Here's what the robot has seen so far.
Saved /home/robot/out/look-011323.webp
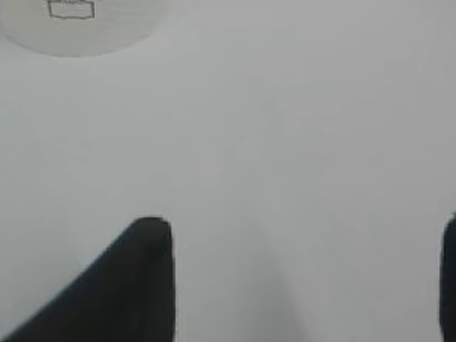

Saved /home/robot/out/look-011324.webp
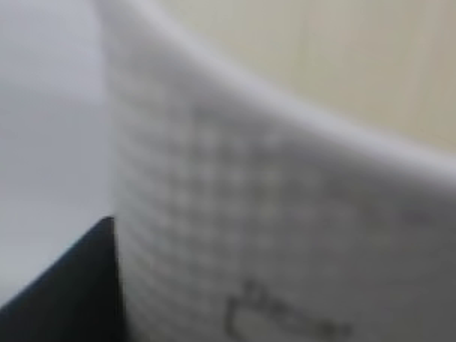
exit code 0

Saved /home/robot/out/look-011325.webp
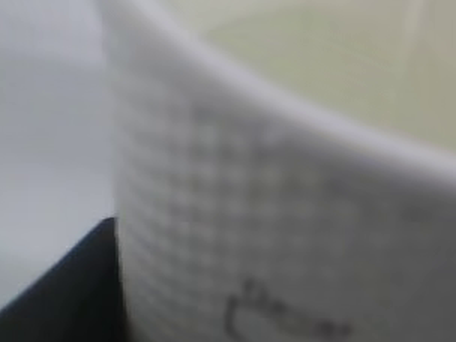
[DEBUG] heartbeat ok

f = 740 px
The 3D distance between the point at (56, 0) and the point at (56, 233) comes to six inches.
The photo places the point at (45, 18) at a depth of fourteen inches.
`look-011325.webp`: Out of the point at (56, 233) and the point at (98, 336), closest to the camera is the point at (98, 336).
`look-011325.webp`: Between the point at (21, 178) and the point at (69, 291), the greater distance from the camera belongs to the point at (21, 178).
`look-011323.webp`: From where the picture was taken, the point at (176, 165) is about eight inches away.
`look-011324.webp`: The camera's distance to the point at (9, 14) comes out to fourteen inches.
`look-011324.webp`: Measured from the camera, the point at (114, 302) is four inches away.
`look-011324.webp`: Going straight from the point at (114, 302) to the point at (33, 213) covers eight inches.
